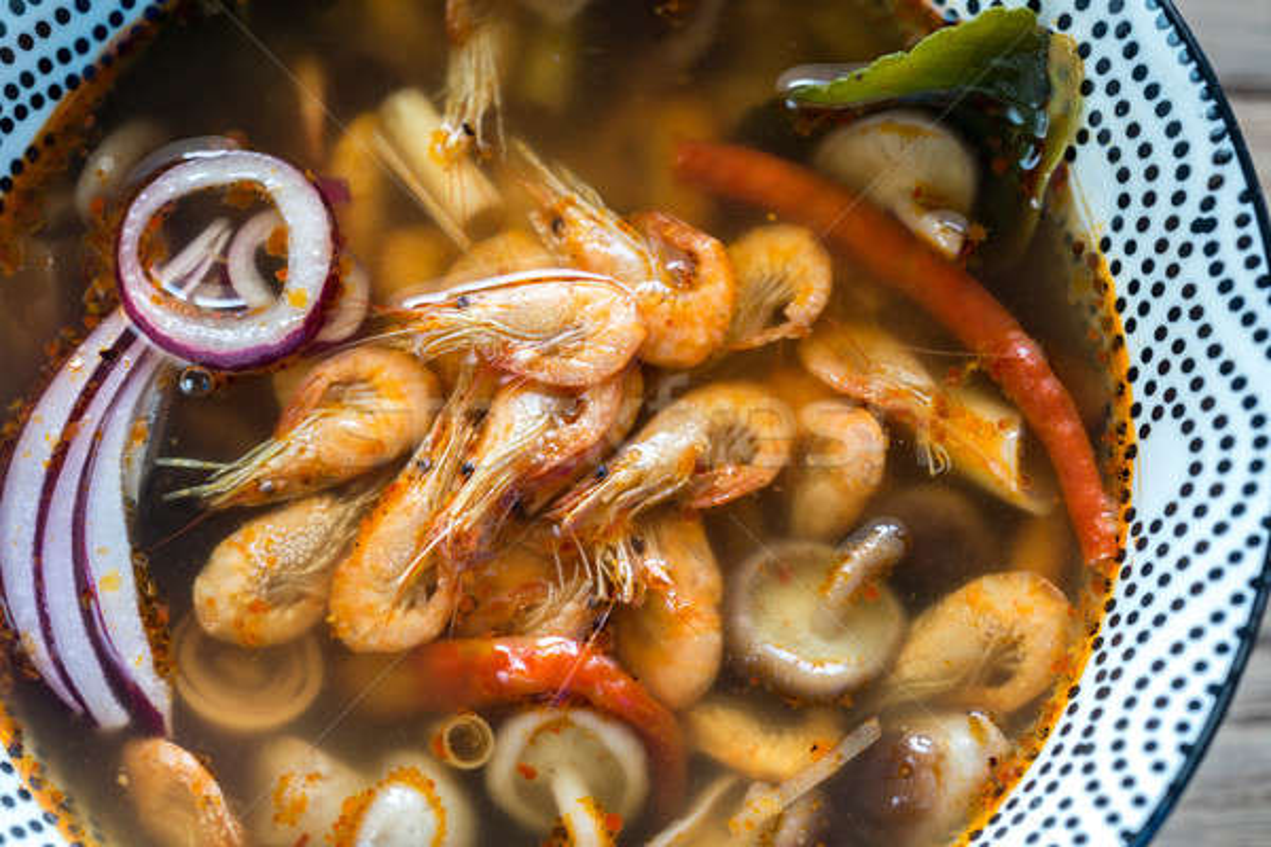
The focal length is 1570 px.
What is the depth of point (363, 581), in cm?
22.5
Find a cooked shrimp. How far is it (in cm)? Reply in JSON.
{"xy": [397, 541], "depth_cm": 22.7}
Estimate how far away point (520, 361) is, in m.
0.227
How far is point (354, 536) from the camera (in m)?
0.231
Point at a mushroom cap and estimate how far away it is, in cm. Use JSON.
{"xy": [797, 632], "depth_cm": 23.4}
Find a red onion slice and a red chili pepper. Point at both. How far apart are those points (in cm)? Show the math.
Red onion slice: at (62, 553), depth ≈ 23.0 cm
Red chili pepper: at (935, 299), depth ≈ 24.1 cm
Offset in the image plane ≈ 13.5 cm
Depth offset = 24.1 - 23.0 = 1.1 cm
Straight-line distance = sqrt(offset in the image plane^2 + depth offset^2) = sqrt(13.5^2 + 1.1^2) = 13.5 cm
